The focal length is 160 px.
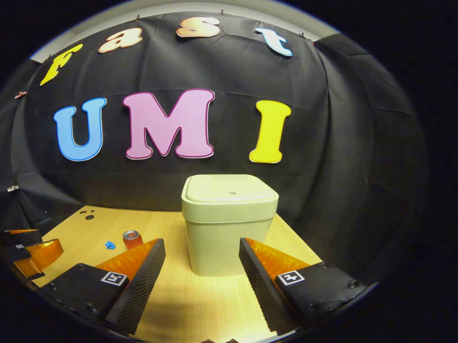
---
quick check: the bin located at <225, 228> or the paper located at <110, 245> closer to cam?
bin

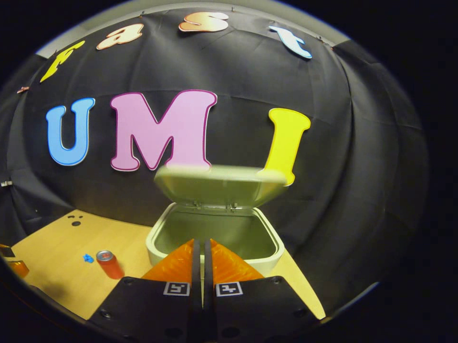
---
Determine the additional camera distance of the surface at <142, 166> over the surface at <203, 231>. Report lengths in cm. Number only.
11.5

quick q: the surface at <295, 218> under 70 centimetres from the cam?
yep

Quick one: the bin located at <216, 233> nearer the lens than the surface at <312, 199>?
yep

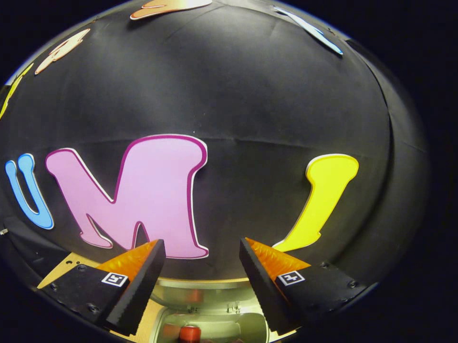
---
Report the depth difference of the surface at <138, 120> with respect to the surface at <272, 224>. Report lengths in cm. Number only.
-9.9

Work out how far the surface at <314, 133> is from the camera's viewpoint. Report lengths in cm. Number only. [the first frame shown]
63.2

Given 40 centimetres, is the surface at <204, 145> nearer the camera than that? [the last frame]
yep

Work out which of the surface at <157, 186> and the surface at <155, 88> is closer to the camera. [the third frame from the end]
surface at <155, 88>

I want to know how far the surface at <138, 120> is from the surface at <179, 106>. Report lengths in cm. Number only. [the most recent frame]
6.0

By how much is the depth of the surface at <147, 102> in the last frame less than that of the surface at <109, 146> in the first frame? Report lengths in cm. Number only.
30.1

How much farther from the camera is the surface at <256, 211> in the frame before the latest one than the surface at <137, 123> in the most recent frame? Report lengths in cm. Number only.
14.0

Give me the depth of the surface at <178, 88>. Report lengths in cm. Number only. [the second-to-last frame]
37.0

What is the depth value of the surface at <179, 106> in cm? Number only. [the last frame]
17.4

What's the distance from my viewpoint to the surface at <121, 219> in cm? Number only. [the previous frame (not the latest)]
52.4

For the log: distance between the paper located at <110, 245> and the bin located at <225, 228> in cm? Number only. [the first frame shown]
46.1

